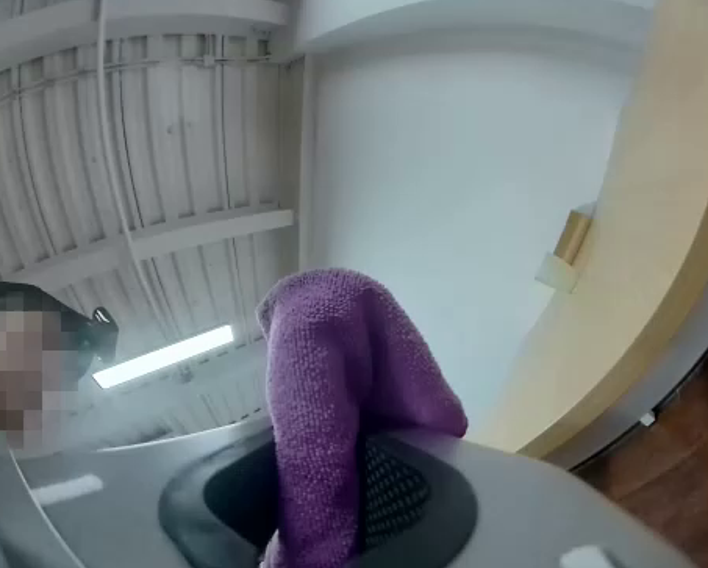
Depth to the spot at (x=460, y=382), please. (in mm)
1333 mm
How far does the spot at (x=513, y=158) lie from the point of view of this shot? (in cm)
82.3 cm
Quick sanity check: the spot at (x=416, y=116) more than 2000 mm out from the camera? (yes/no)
No
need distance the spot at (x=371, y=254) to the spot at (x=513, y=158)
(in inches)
38.2 in
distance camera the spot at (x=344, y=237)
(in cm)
170.4 cm
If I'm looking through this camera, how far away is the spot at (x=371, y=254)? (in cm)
157.3 cm
